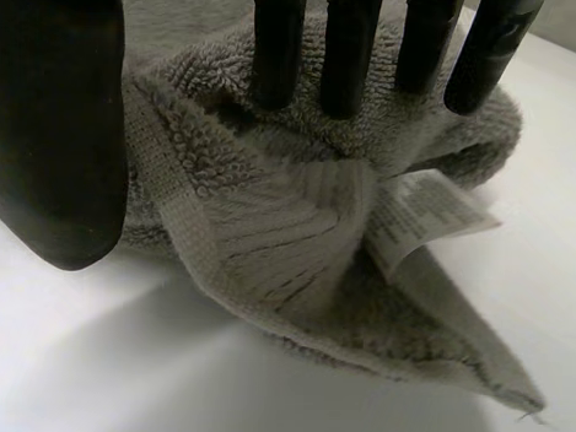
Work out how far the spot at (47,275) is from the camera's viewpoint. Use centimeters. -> 29 centimeters.
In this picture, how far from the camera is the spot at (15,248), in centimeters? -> 30 centimeters.
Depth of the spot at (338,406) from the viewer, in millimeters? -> 271 millimeters.
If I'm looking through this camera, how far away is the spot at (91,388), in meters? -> 0.26 meters.
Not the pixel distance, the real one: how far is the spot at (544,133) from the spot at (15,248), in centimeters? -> 46 centimeters.
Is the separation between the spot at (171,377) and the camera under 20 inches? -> Yes.
